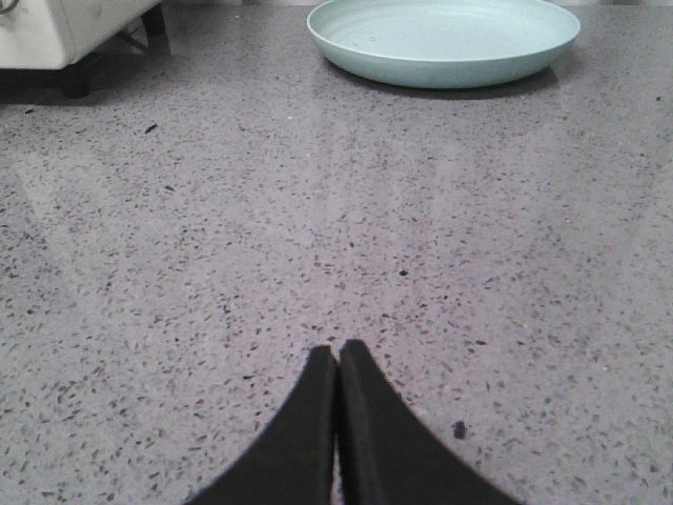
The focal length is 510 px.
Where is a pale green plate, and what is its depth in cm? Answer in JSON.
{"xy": [442, 41], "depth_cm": 42.9}
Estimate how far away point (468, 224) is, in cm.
23.4
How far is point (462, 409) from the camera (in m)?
0.158
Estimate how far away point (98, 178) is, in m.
0.270
